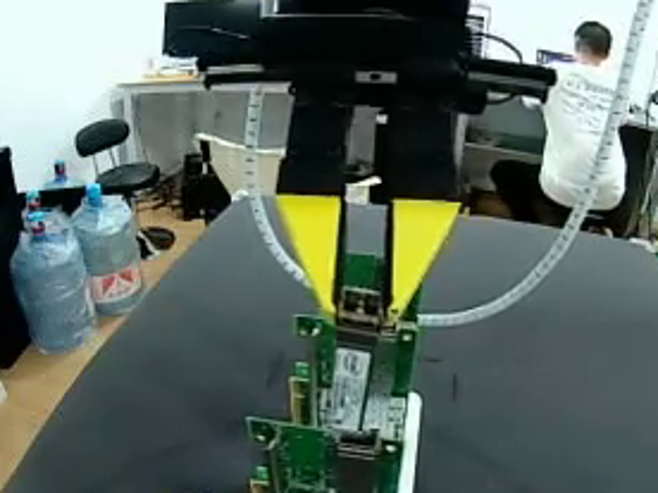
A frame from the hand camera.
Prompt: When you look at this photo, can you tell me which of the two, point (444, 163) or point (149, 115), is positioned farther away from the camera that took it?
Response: The farther one is point (149, 115).

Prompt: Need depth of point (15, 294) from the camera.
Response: That's 5.1 feet.

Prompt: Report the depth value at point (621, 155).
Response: Roughly 6.5 feet from the viewpoint.

